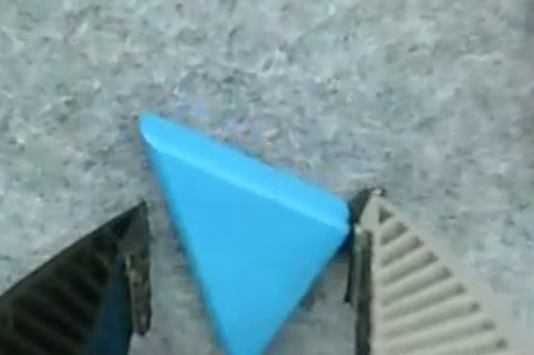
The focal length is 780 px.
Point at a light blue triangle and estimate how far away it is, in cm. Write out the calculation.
Pixel: (261, 232)
Edge pixels: (185, 248), (329, 193)
Span in the image = √((329 - 185)² + (248 - 193)²) = 154 px
Physical span ≈ 2.3 cm
Depth = focal length · physical span / span in the image = 780 · 2.3 / 154 = 11.6 cm
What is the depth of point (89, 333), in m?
0.10
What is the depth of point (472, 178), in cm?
11.9
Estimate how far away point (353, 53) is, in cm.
11.1
